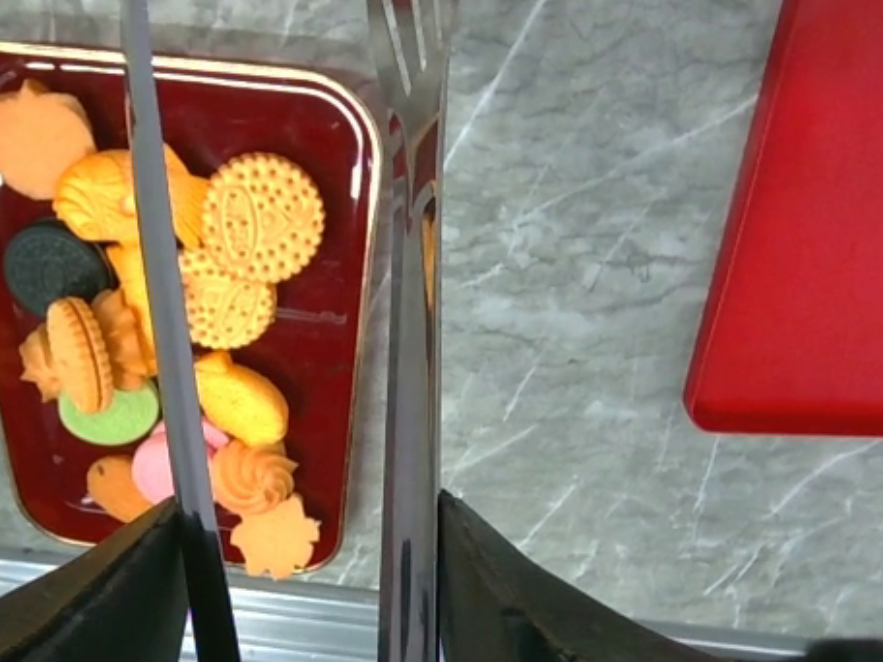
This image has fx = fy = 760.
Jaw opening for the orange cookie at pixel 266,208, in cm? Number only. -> 4.4
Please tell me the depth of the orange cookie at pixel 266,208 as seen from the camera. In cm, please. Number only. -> 28.5
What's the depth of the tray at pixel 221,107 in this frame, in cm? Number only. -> 28.0
